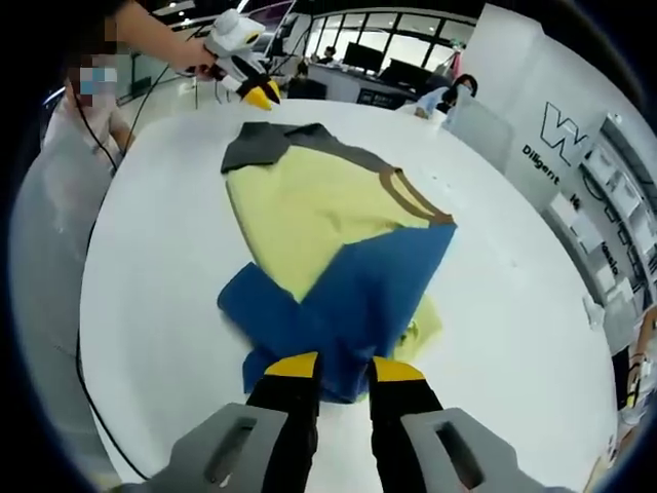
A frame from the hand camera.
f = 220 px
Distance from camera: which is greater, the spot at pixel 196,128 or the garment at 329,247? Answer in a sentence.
The spot at pixel 196,128 is the farther one.

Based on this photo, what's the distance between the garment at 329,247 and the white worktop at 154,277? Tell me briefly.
Somewhere around 6.9 inches.

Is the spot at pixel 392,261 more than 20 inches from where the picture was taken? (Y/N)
N

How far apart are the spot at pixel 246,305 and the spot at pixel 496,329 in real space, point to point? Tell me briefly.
roughly 10.6 inches

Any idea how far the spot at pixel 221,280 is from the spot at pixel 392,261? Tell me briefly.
About 6.0 inches, straight-line.

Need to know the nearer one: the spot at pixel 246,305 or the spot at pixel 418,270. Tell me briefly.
The spot at pixel 246,305.

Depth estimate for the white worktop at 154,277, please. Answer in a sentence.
It's roughly 5.7 inches from the lens.

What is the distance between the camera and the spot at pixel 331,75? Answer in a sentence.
I'd estimate 70.2 inches.

